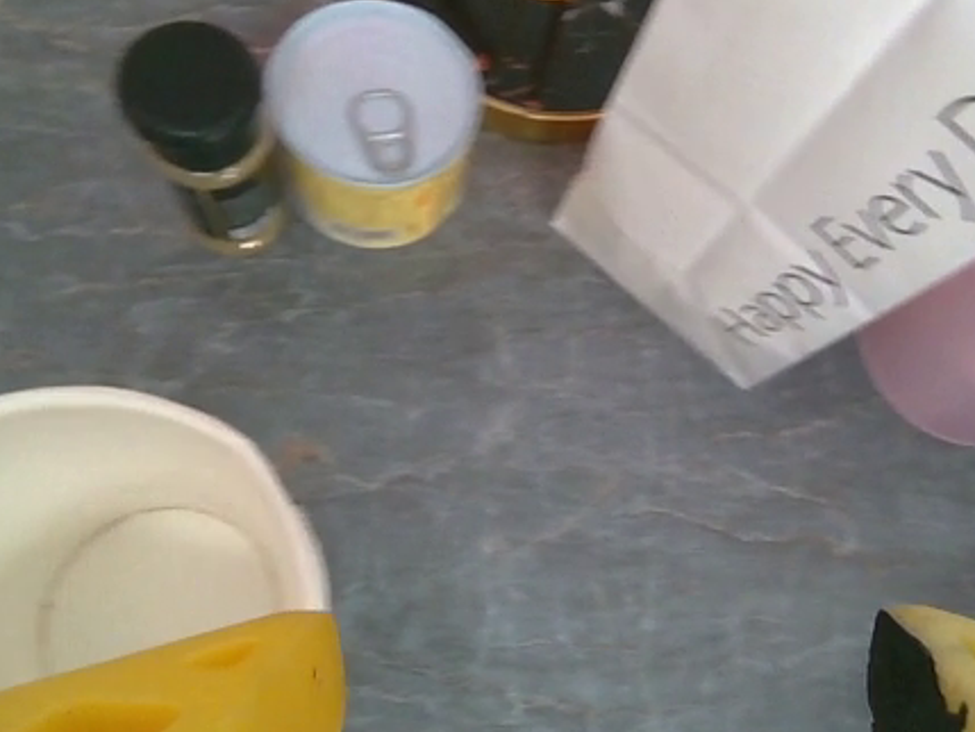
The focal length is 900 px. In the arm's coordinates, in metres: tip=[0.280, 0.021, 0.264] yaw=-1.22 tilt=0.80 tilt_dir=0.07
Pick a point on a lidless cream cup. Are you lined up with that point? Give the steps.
Lidless cream cup: at (73, 551)
Spot straight below the gripper: (418, 624)
Error right in the picture ≈ -0.100 m
Error up in the picture ≈ 0.021 m
Picture right, in the arm's axes = (cos(yaw), sin(yaw)) = (cos(-1.22), sin(-1.22)) = (0.344, -0.939)
Picture up, in the arm's axes = (-sin(yaw), cos(yaw)) = (0.939, 0.344)
Move = error right × picture right + error up × picture up = -0.100 × (0.344, -0.939) + 0.021 × (0.939, 0.344) = (-0.015, 0.101) m
Target = tip + move = (0.280, 0.021) + (-0.015, 0.101) = (0.265, 0.122) m
Distance to move = √((-0.015)² + 0.101²) = 0.102 m
Lined up (within 0.02 m)? 0.102 ≥ 0.02, so no
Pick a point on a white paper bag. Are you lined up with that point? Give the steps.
White paper bag: at (937, 73)
Spot straight below the gripper: (418, 624)
Error right in the picture ≈ 0.096 m
Error up in the picture ≈ 0.120 m
Picture right, in the arm's axes = (cos(yaw), sin(yaw)) = (cos(-1.22), sin(-1.22)) = (0.344, -0.939)
Picture up, in the arm's axes = (-sin(yaw), cos(yaw)) = (0.939, 0.344)
Move = error right × picture right + error up × picture up = 0.096 × (0.344, -0.939) + 0.120 × (0.939, 0.344) = (0.146, -0.049) m
Target = tip + move = (0.280, 0.021) + (0.146, -0.049) = (0.426, -0.028) m
Distance to move = √(0.146² + (-0.049)²) = 0.154 m
Lined up (within 0.02 m)? 0.154 ≥ 0.02, so no
